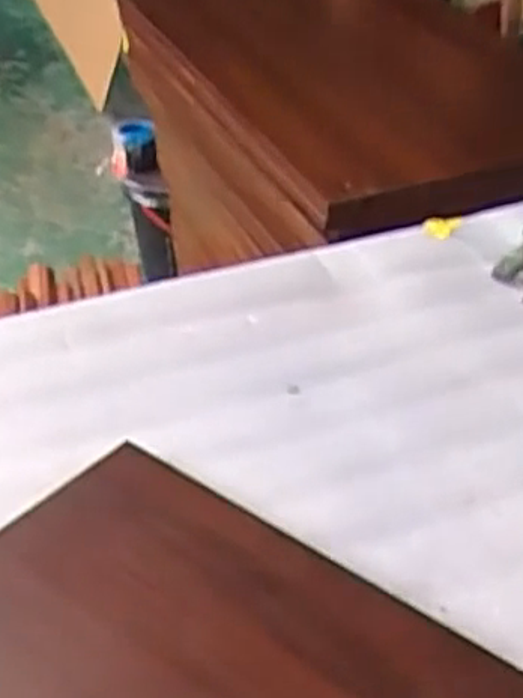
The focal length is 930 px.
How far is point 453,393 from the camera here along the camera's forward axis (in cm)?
81.4

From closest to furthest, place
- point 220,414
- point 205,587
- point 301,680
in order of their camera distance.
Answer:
point 301,680, point 205,587, point 220,414

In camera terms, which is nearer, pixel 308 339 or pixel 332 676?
pixel 332 676

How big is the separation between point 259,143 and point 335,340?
0.83 meters

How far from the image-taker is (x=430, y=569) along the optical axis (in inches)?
25.56

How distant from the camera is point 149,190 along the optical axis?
2.25m

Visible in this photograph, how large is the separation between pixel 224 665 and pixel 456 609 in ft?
0.53

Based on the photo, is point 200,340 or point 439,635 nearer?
point 439,635

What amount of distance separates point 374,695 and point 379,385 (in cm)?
32.2

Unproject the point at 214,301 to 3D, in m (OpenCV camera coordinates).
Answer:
(-0.046, -0.045, 0.931)

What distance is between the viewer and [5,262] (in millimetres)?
2858

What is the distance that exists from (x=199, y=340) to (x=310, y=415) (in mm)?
151

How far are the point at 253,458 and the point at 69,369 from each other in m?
0.21

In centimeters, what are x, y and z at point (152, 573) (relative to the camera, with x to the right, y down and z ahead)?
(-7.5, 15.6, 64.3)

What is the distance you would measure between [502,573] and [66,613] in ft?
0.99

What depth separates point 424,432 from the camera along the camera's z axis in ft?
2.53

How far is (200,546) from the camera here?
25.93 inches

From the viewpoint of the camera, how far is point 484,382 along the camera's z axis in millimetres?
822

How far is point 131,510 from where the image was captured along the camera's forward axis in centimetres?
68.7

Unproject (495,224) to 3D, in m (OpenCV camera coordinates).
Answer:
(0.258, -0.136, 1.029)

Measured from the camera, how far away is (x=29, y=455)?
2.541 feet

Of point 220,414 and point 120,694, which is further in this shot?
point 220,414

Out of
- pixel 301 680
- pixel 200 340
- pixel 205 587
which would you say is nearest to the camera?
pixel 301 680
